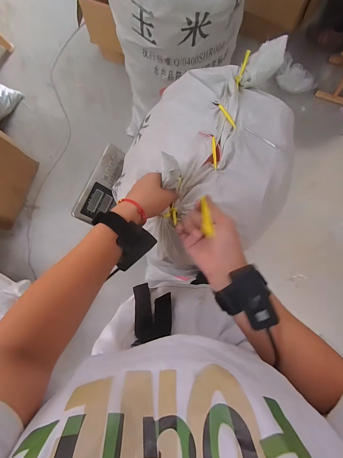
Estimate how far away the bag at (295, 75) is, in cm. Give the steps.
Edge pixels: (284, 57), (315, 87)
Physical size ≈ 26.6 cm
Size in pixels = √((315 − 284)² + (87 − 57)²) = 43 px
Focal length ≈ 240 px
Depth = focal length × physical size ÷ size in pixels = 240 × 26.6 ÷ 43 = 148.5 cm
